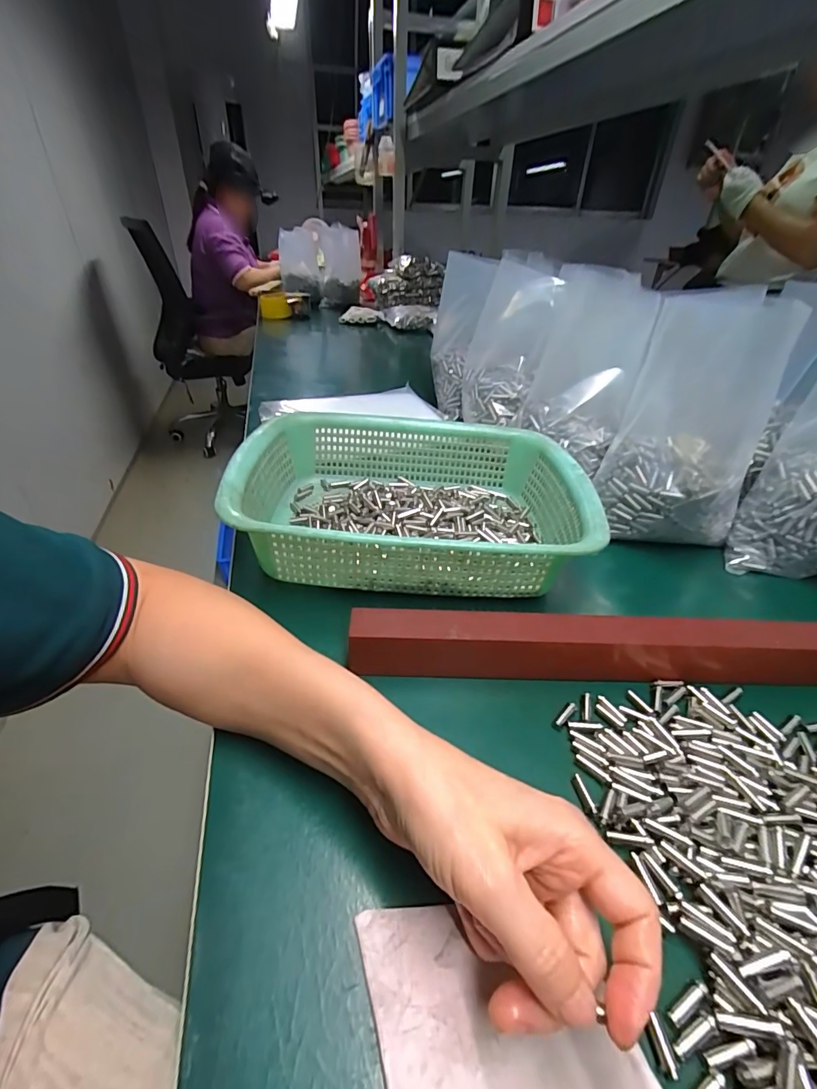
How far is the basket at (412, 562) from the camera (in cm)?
41.2
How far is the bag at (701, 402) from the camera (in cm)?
43.1
